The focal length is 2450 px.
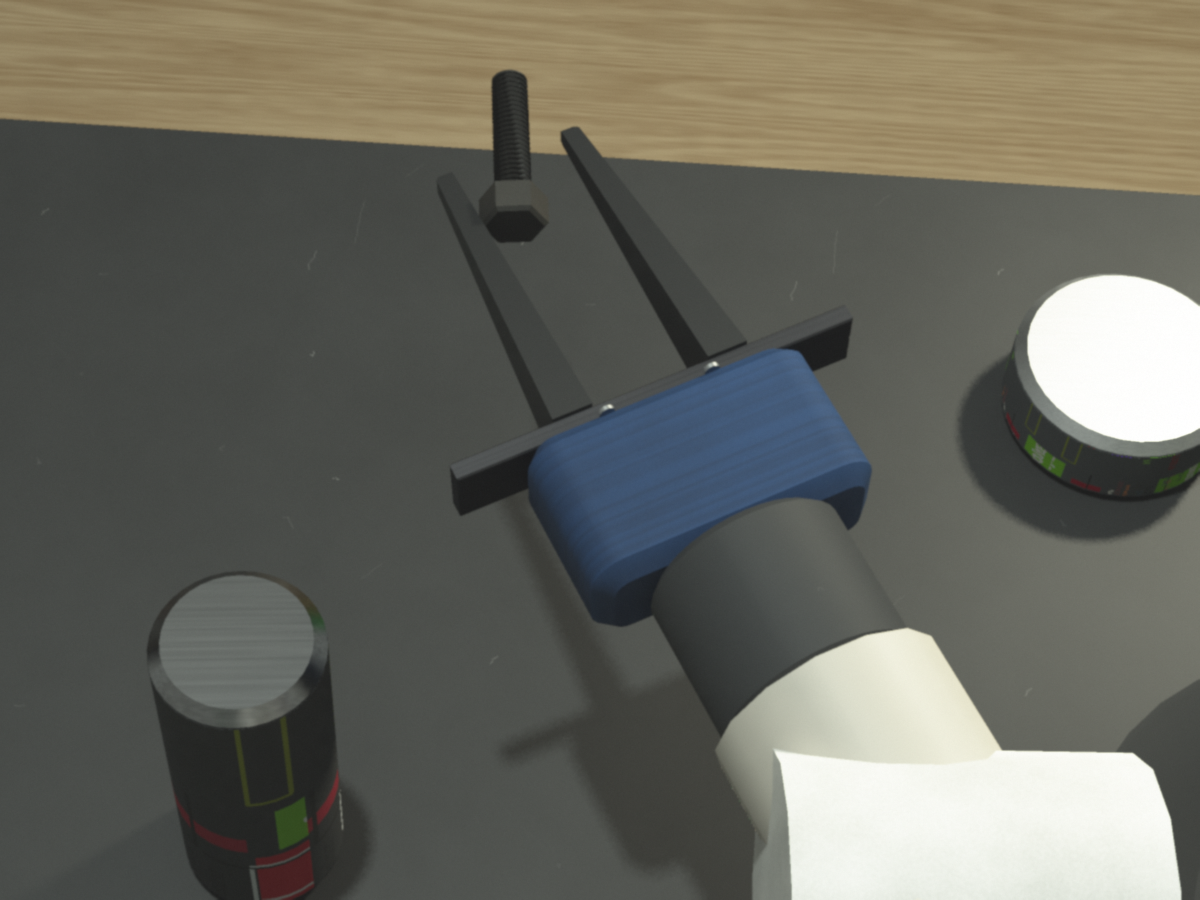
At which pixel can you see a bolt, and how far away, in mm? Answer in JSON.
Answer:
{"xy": [512, 186], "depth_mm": 755}

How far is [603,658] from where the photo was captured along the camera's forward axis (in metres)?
0.874

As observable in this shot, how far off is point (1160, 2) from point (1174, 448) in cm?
115.2

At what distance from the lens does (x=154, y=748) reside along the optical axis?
0.845 m

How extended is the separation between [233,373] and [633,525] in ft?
0.979

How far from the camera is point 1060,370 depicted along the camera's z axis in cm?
91.3

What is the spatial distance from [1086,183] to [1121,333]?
37.78 inches

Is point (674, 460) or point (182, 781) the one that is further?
point (182, 781)

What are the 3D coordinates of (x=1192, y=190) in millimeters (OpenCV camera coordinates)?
(449, -197, 1857)

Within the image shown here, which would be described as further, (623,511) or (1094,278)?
(1094,278)

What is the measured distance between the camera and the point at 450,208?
0.756 meters

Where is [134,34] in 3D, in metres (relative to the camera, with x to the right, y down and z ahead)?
(-0.359, -0.320, 1.890)

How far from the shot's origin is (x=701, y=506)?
2.249 feet

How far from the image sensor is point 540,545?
0.899 metres

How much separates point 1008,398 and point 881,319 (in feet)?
0.212

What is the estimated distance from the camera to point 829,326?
0.726 metres

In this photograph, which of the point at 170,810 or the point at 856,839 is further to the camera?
the point at 170,810

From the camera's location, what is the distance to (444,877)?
82.4 centimetres
